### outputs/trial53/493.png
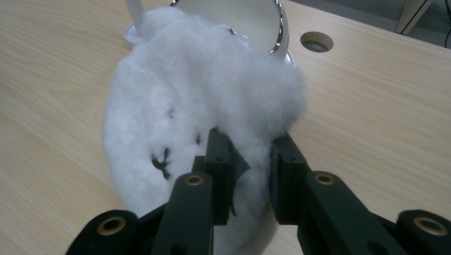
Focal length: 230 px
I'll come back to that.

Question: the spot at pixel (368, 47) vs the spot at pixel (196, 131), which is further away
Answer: spot at pixel (368, 47)

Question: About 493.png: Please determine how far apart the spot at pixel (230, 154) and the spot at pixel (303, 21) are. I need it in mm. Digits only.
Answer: 369

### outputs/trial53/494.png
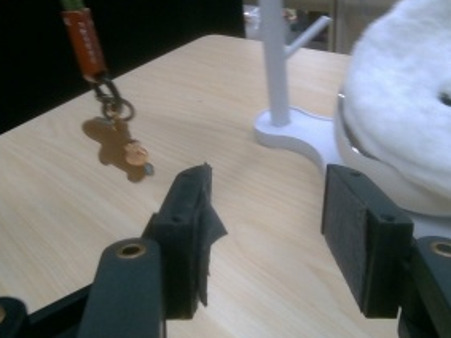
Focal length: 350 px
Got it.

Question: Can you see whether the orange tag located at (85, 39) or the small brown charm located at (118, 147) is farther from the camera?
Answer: small brown charm

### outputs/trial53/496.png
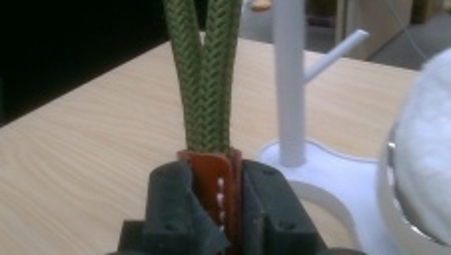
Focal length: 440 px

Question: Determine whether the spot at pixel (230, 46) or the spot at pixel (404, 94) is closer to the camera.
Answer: spot at pixel (230, 46)

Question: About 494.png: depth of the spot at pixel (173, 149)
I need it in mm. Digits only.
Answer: 379

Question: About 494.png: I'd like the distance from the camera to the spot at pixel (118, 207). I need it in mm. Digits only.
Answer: 318

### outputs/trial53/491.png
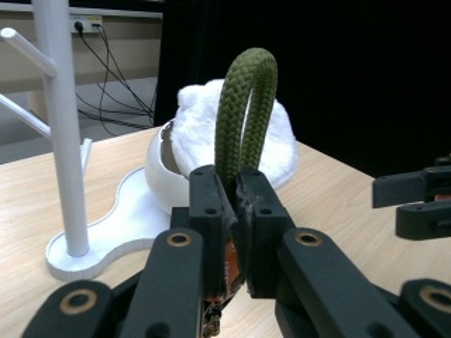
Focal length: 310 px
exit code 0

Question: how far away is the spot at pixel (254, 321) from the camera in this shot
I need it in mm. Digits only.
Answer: 277

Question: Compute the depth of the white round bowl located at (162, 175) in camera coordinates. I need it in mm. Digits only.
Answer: 298

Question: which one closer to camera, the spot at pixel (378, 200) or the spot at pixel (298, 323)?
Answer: spot at pixel (298, 323)

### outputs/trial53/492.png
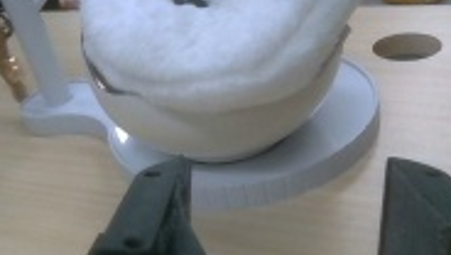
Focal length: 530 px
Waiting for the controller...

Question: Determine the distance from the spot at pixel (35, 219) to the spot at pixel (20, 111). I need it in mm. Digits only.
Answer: 120

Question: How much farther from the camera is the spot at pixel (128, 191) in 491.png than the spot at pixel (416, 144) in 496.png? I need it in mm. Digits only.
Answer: 161

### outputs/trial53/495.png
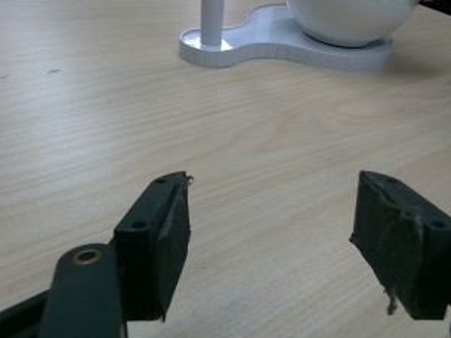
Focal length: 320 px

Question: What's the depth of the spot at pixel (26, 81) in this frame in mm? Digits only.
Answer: 243

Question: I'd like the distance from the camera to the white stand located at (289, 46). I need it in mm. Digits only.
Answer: 309

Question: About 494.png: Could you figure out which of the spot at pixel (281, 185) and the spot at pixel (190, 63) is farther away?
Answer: spot at pixel (190, 63)

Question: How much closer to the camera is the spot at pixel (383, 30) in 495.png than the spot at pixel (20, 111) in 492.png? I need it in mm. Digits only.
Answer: 97

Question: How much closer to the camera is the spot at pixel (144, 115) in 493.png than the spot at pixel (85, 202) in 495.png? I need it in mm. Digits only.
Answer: 33

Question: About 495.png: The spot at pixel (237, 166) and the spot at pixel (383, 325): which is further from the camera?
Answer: spot at pixel (237, 166)

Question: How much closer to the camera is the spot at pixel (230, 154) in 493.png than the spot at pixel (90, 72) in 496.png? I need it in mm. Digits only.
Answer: 857

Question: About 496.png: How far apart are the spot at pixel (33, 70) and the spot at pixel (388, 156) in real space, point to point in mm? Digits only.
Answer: 768

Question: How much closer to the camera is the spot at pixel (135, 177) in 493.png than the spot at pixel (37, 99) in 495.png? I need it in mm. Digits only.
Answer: 107

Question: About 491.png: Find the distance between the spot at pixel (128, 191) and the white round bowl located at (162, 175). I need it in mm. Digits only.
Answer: 99

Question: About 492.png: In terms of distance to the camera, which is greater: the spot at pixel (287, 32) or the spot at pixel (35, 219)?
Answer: spot at pixel (35, 219)

